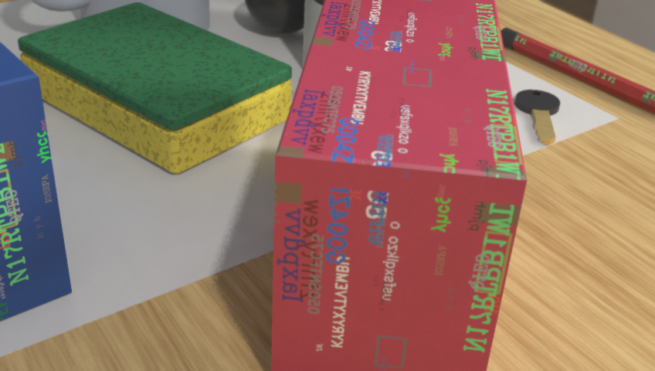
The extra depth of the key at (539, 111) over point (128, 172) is 5 cm.
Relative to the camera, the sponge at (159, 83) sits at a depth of 33 cm.
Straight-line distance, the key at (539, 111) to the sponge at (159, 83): 17 cm.
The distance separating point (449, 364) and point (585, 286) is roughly 8 cm.
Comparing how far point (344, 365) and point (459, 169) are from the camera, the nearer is point (459, 169).
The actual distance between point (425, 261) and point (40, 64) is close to 22 cm.
